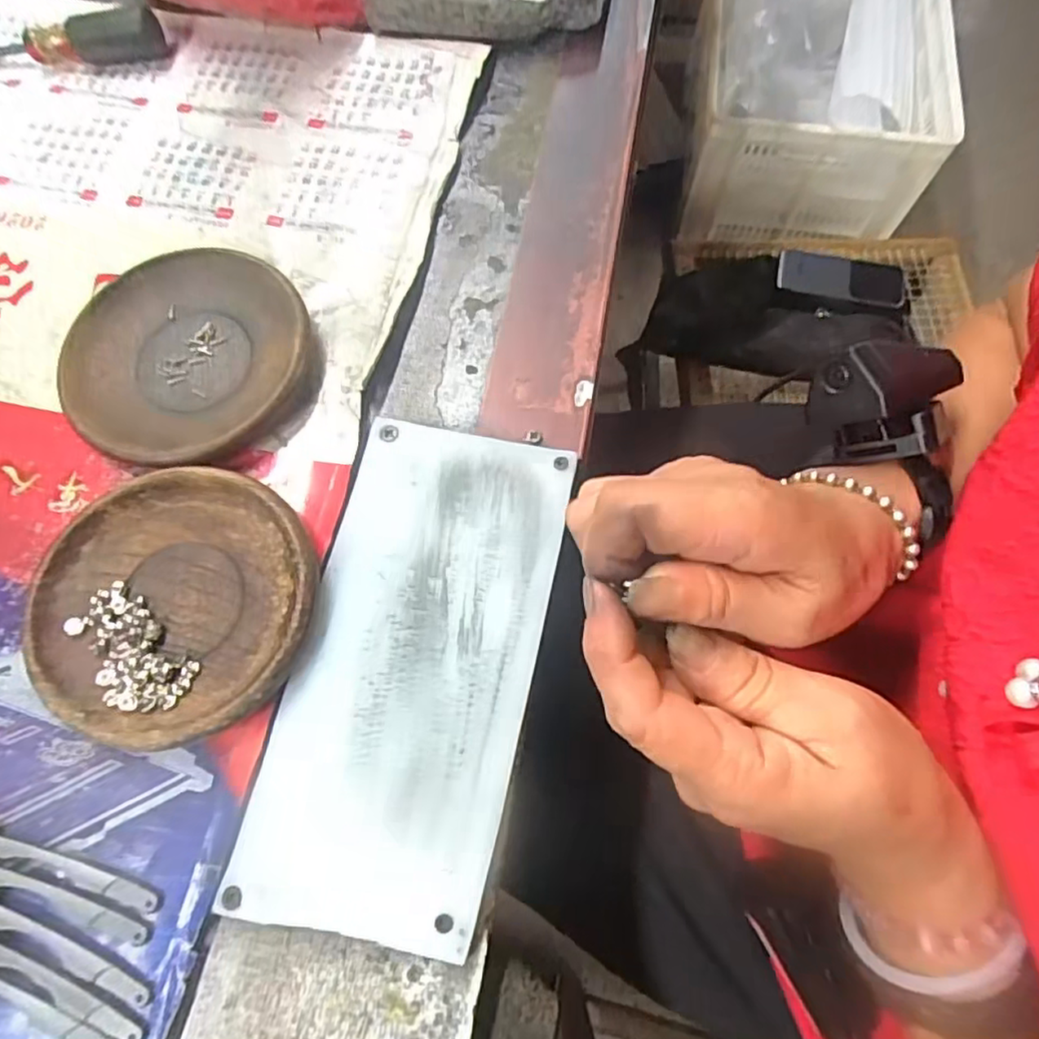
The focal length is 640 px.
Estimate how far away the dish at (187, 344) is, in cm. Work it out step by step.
Edges: (58, 359), (318, 357)
Actual span ≈ 12.3 cm
Span in the image = sqrt((318 - 58)^2 + (359 - 357)^2) = 260 px
Distance = focal length * actual span / span in the image = 640 * 12.3 / 260 = 30.3 cm
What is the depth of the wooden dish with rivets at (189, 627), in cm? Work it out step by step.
Edges: (25, 607), (314, 605)
Actual span ≈ 11.8 cm
Span in the image = sqrt((314 - 25)^2 + (607 - 605)^2) = 289 px
Distance = focal length * actual span / span in the image = 640 * 11.8 / 289 = 26.1 cm
